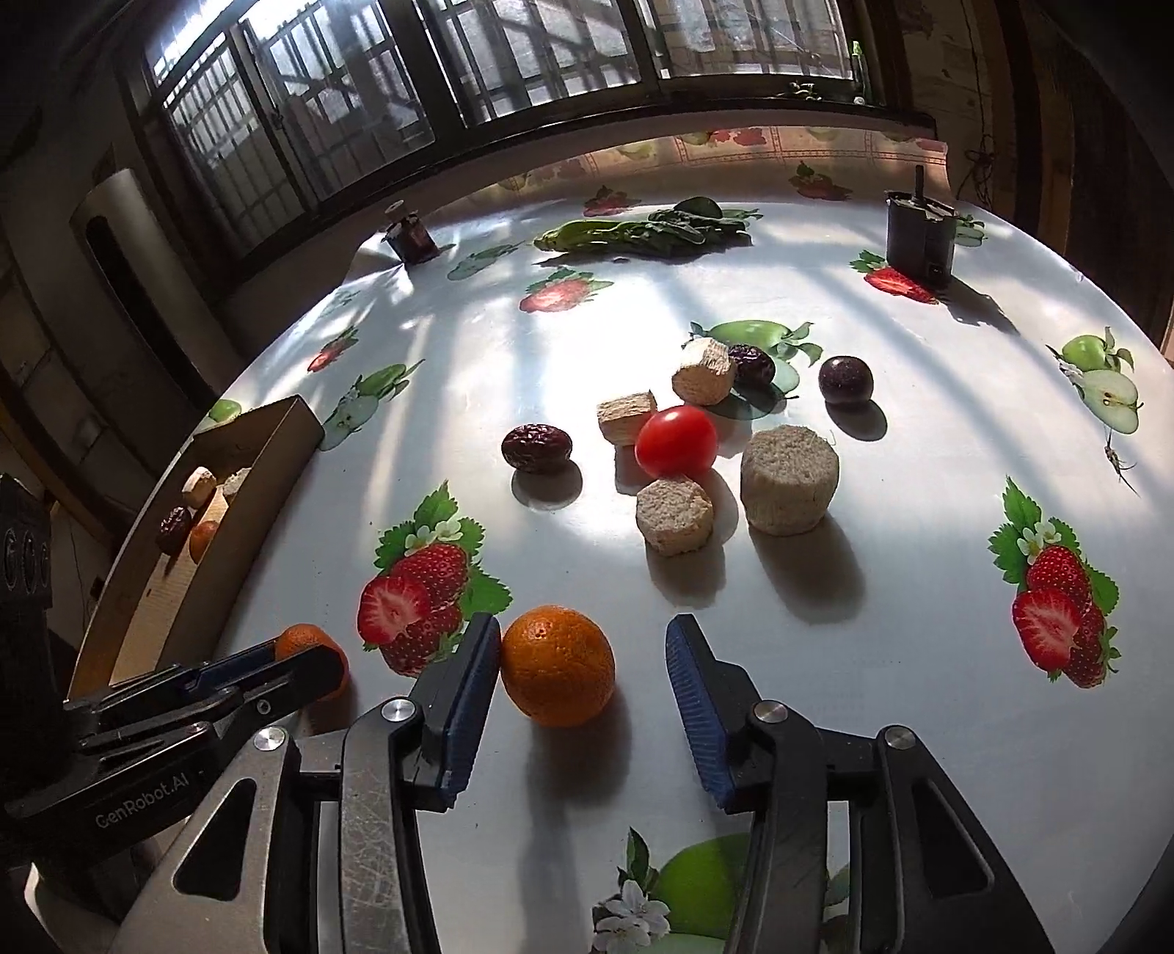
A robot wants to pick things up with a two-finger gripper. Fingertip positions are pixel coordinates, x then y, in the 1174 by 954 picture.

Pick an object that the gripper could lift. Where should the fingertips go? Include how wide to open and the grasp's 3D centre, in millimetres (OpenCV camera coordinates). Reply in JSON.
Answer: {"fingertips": [[794, 419], [876, 365]], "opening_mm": 66, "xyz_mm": [120, -54, 178]}

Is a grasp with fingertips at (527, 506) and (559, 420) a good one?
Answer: Yes

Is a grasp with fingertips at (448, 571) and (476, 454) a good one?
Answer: No

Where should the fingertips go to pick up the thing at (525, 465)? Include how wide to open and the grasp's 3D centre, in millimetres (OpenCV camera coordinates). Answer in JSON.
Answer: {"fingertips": [[536, 519], [550, 412]], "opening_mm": 66, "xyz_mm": [-16, -21, 199]}

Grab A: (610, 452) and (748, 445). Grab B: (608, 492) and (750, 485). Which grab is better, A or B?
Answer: A

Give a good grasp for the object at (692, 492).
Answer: [[619, 550], [731, 441]]

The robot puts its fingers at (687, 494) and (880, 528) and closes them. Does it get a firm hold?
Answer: Yes

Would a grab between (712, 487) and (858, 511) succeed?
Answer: Yes

